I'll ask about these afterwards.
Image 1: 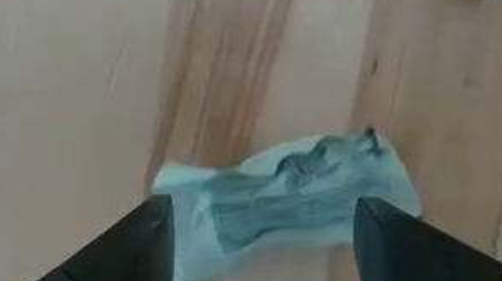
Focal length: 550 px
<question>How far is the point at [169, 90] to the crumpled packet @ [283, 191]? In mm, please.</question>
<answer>32 mm</answer>
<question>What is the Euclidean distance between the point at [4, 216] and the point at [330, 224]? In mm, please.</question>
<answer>71 mm</answer>
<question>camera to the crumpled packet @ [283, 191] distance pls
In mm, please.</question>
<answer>117 mm</answer>
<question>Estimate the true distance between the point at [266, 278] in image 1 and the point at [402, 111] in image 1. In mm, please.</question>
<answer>48 mm</answer>
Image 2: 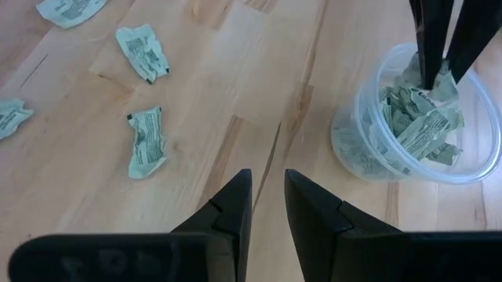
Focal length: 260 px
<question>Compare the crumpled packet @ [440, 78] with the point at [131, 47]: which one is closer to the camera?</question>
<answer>the crumpled packet @ [440, 78]</answer>
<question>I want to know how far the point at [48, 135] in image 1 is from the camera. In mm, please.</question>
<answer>116 mm</answer>
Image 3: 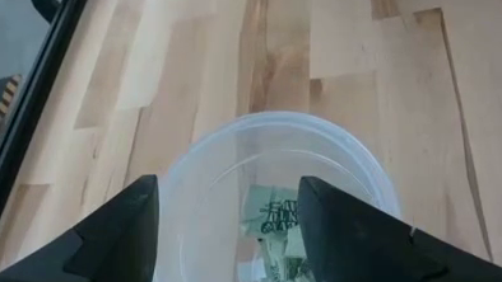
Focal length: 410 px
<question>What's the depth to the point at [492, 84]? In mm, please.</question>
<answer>251 mm</answer>
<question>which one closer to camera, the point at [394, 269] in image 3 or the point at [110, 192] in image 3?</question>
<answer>the point at [394, 269] in image 3</answer>
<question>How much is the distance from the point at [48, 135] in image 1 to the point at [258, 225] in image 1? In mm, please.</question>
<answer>49 mm</answer>
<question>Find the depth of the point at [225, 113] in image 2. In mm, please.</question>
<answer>230 mm</answer>
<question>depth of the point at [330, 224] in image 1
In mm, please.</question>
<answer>122 mm</answer>
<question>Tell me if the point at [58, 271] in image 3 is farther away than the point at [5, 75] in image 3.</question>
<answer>no</answer>
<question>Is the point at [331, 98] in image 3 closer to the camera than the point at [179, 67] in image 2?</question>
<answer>no</answer>
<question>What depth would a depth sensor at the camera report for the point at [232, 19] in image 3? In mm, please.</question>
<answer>357 mm</answer>
